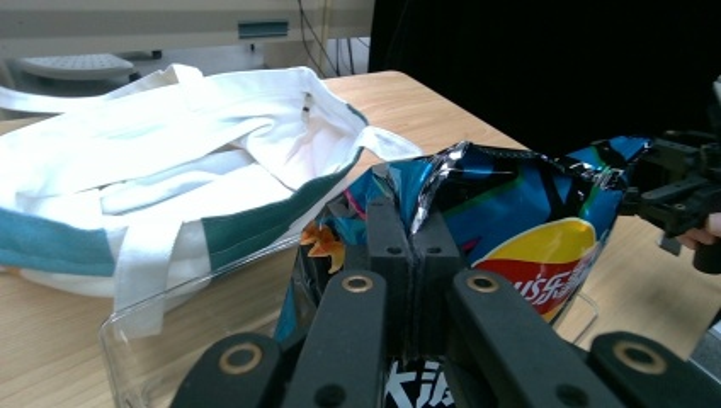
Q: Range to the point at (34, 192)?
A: 0.290 meters.
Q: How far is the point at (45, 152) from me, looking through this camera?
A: 0.306 meters.
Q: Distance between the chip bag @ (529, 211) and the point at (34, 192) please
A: 0.356 meters.
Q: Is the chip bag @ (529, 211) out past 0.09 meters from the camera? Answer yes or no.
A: Yes.
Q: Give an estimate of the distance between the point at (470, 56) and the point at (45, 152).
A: 1.448 meters.
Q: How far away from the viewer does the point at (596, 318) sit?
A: 0.327 meters.
